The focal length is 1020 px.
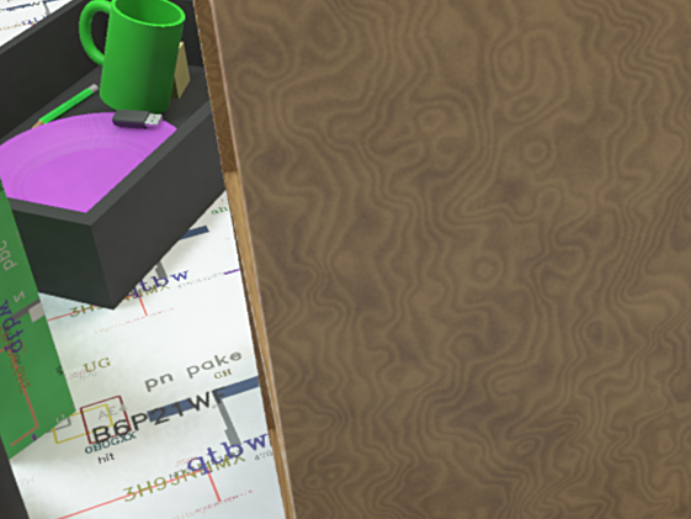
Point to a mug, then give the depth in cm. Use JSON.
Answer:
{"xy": [136, 51], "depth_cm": 91.2}

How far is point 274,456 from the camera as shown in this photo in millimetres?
599

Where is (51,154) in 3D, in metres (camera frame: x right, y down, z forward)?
(-0.263, -0.094, 0.923)

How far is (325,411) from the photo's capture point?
29.5 centimetres

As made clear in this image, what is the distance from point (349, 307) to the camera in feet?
0.903

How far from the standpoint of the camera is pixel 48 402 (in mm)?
643

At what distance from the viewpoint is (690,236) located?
28.5 cm

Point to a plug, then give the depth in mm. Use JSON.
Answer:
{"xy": [136, 118], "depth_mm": 925}

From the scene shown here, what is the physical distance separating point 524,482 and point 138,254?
48.8 cm

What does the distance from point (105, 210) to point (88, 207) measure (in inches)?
5.52

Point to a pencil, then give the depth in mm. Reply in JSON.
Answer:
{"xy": [67, 106], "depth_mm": 997}

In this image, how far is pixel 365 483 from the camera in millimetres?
316

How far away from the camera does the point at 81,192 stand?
2.854ft

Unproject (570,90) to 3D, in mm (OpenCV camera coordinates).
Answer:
(55, -41, 250)

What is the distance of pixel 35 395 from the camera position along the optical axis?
0.632m
